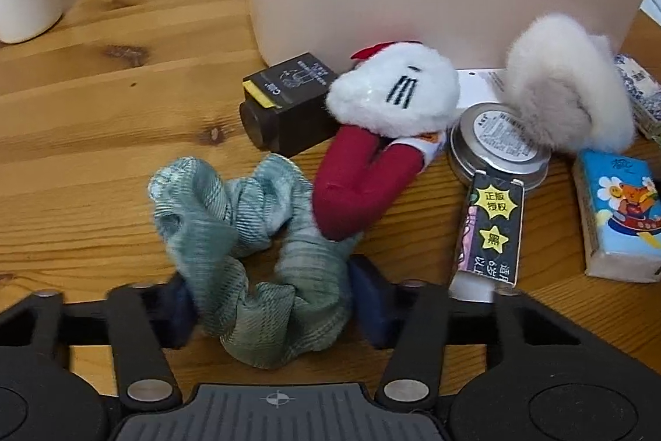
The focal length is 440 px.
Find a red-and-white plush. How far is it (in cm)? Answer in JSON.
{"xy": [401, 92], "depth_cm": 16.4}
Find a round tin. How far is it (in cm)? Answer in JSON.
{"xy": [488, 139], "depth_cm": 18.6}
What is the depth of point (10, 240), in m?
0.182
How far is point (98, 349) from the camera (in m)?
0.146
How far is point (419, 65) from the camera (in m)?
0.171
